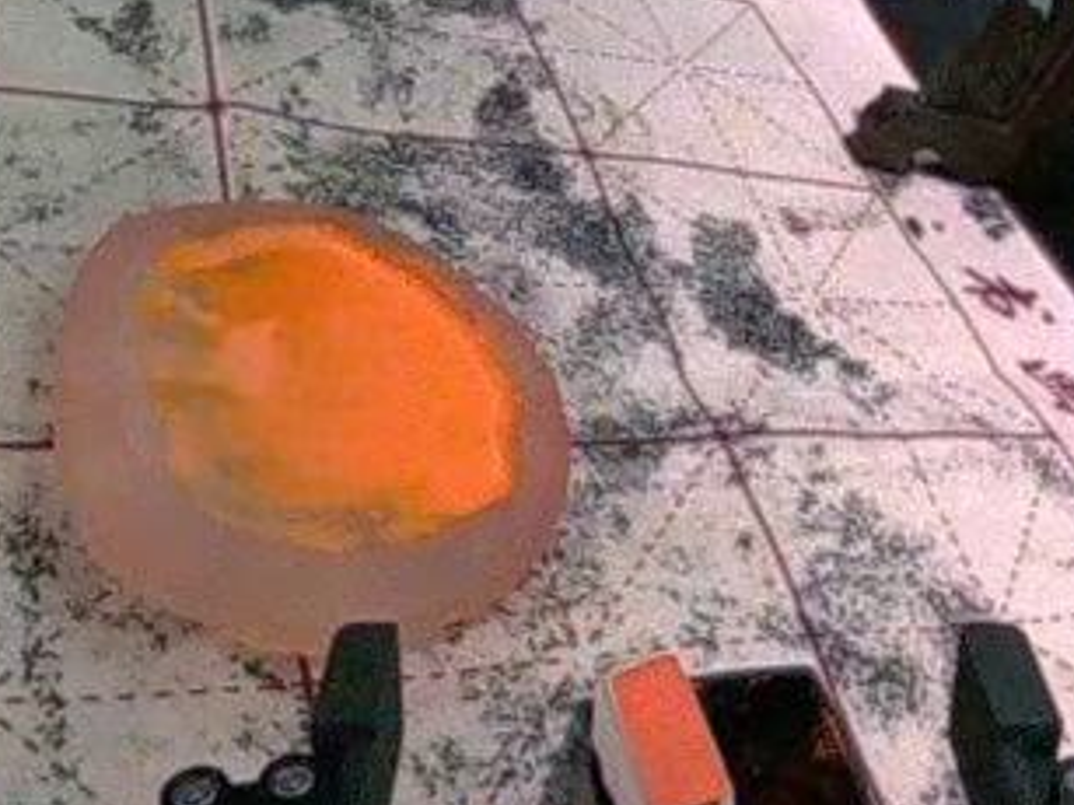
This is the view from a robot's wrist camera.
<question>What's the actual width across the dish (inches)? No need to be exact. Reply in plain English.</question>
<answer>From the image, the width of the dish is estimated at 4 in.</answer>
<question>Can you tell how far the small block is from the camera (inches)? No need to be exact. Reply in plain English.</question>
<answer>The small block lies at roughly 6 in from the camera.</answer>
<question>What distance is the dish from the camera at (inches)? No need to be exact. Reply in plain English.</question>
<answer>The z-distance from the camera to the dish is 9 in.</answer>
